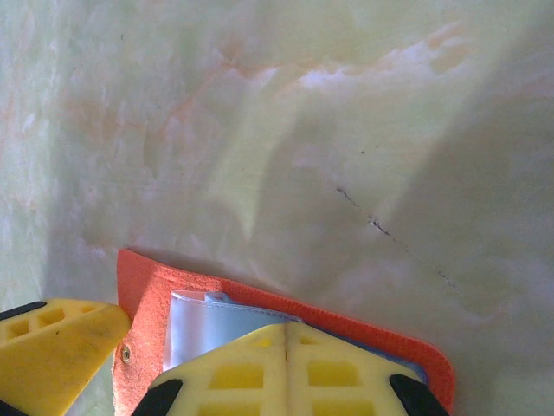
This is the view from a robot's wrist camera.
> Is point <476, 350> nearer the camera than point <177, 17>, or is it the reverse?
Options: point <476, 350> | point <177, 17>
point <476, 350>
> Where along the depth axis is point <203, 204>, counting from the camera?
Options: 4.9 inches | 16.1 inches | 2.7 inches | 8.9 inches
4.9 inches
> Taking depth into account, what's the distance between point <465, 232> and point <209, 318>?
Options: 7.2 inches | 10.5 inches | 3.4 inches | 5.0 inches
3.4 inches
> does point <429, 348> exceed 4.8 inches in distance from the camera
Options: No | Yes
No
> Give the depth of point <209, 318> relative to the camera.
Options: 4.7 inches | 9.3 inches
4.7 inches
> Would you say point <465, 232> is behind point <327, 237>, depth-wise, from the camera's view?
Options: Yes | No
No
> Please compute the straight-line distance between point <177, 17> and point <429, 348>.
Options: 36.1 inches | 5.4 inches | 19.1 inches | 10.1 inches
5.4 inches
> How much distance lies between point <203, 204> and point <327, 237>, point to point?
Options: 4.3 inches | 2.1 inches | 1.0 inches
2.1 inches
